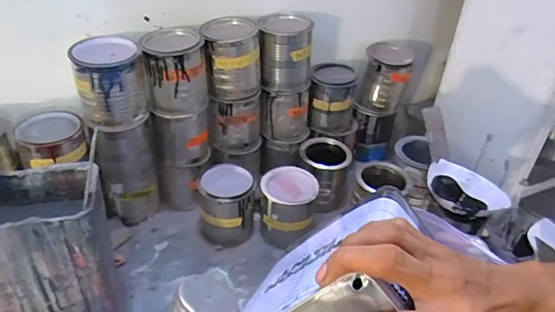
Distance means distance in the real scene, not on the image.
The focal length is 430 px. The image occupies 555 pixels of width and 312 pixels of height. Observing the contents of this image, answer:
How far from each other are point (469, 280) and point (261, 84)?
1.915 feet

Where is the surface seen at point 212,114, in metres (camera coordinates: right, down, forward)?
(-0.118, -0.074, 0.782)

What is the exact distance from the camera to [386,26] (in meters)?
0.98

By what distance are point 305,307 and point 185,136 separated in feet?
1.70

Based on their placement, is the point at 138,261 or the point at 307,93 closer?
the point at 138,261

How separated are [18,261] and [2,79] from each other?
1.084 ft

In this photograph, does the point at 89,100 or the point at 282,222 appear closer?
the point at 89,100

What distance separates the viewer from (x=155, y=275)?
71.7 cm

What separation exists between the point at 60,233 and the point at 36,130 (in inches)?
10.19

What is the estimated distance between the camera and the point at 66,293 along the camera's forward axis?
532 mm

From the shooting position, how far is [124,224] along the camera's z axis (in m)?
0.80

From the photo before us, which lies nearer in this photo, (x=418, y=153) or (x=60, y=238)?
(x=60, y=238)

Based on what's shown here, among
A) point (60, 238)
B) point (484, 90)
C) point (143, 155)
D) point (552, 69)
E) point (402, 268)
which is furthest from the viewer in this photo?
point (552, 69)

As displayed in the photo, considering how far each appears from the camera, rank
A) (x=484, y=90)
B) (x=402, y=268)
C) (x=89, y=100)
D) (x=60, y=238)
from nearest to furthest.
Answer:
(x=402, y=268), (x=60, y=238), (x=89, y=100), (x=484, y=90)

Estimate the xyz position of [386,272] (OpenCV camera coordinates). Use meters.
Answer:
(0.065, 0.069, 0.259)

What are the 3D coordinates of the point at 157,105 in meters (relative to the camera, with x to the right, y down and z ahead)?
(-0.198, -0.084, 0.712)

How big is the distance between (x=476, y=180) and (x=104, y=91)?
0.63m

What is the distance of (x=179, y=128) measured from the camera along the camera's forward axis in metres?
0.73

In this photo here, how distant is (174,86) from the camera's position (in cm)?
67.9

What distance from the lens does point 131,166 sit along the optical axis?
2.421 ft

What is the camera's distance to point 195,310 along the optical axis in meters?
0.51

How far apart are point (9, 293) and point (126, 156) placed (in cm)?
27.6

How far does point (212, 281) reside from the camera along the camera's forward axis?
0.57 m
